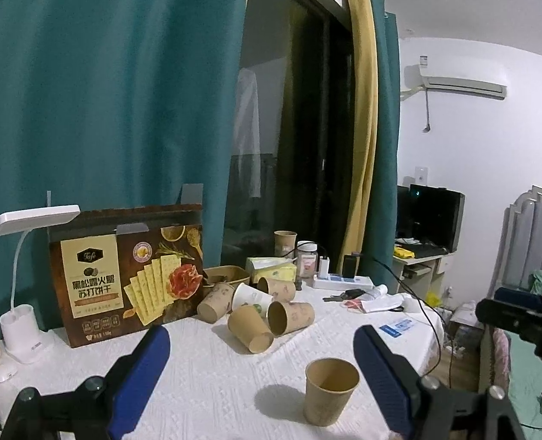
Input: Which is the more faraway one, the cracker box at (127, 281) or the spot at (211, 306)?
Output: The spot at (211, 306) is further.
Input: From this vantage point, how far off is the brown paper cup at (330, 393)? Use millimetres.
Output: Roughly 255mm from the viewpoint.
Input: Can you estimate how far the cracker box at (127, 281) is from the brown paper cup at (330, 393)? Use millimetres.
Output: About 407mm.
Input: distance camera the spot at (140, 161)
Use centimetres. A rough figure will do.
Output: Somewhere near 57cm.
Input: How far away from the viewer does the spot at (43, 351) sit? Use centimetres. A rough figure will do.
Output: About 31cm.
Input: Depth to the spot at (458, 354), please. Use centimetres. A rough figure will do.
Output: It's about 144cm away.
